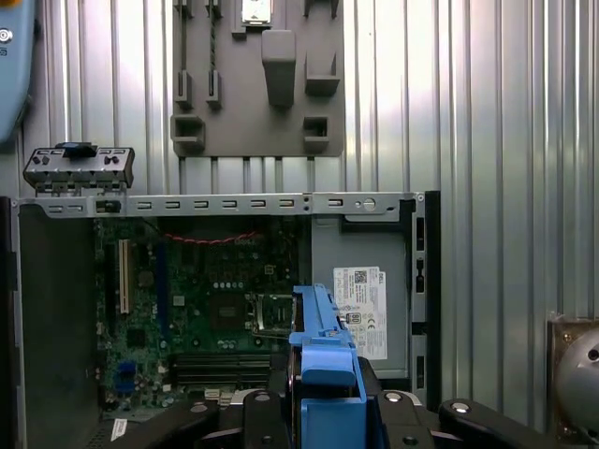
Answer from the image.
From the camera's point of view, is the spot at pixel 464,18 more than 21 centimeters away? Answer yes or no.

yes

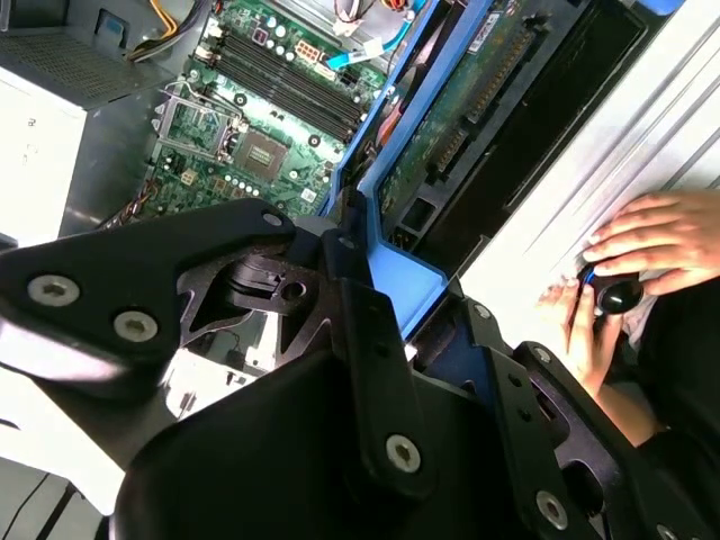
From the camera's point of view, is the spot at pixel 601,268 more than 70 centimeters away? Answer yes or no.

no

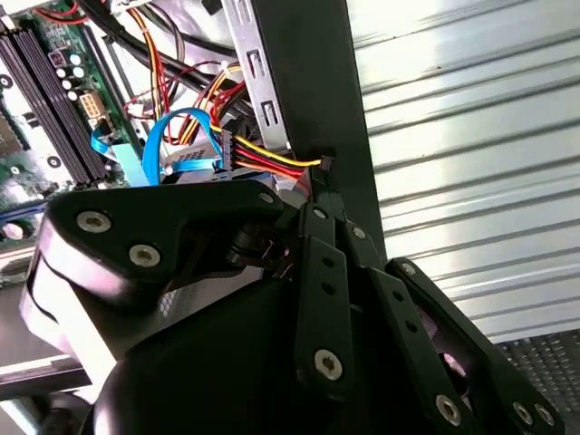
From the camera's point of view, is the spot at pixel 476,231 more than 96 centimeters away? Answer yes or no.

no

